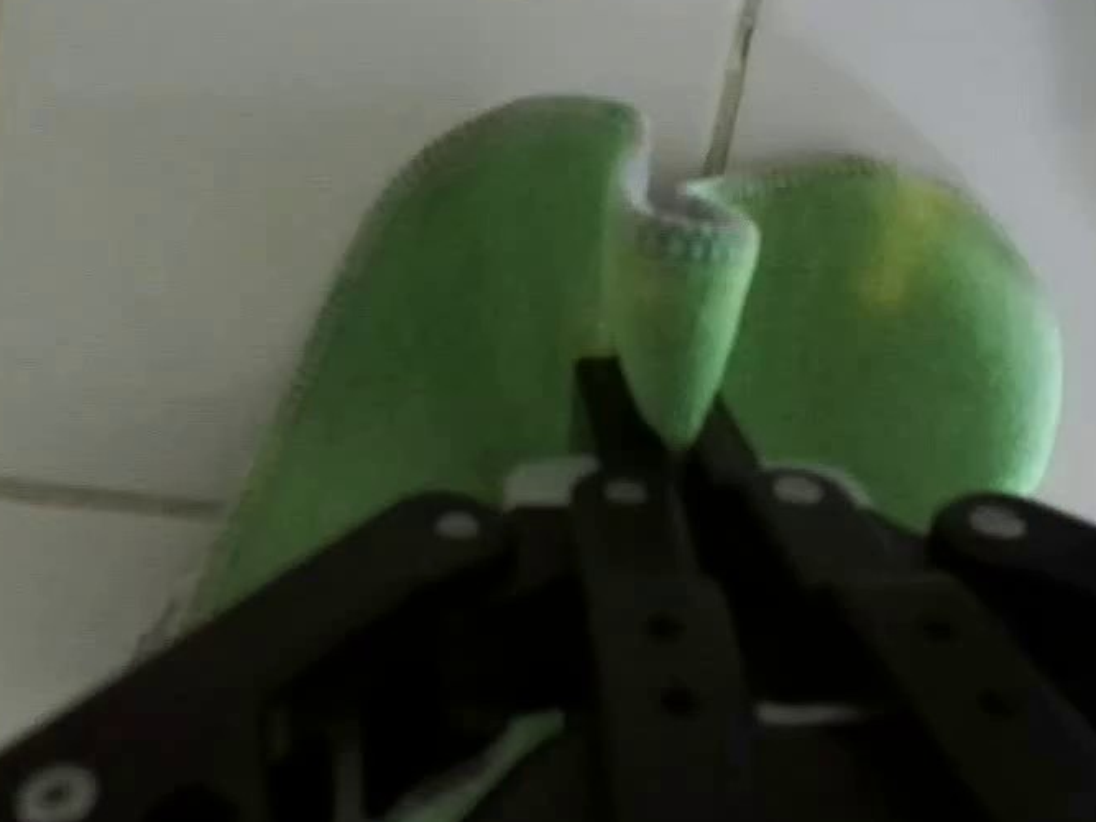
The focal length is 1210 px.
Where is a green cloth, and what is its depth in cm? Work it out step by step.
Pixel: (814, 286)
Opposite edges: (301, 366), (1030, 275)
Size in pixels = √((1030 - 301)² + (366 - 275)²) = 735 px
Physical size ≈ 11.8 cm
Depth = focal length × physical size / size in pixels = 1210 × 11.8 / 735 = 19.4 cm
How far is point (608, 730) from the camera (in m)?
0.09
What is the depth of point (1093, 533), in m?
0.12
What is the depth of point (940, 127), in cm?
19.8
